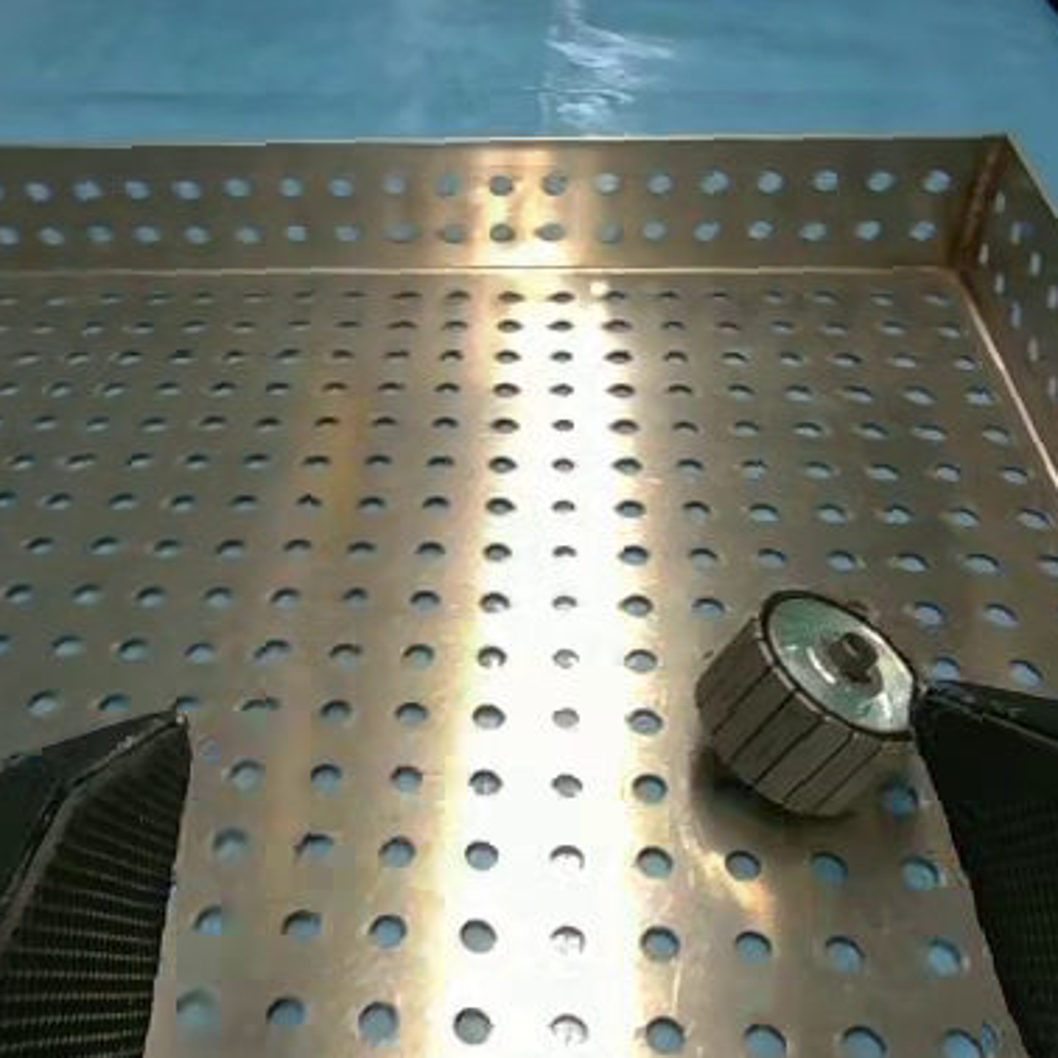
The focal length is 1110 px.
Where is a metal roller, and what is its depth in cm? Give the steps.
Pixel: (810, 695)
Endpoints: (742, 779), (877, 629)
Size in pixels = sqrt((877 - 742)^2 + (779 - 629)^2) = 202 px
Physical size: about 3.6 cm
Distance from the camera = focal length * physical size / size in pixels = 1110 * 3.6 / 202 = 19.8 cm
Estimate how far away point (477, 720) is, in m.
0.212
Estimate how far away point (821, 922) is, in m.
0.181
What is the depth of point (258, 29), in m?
0.437
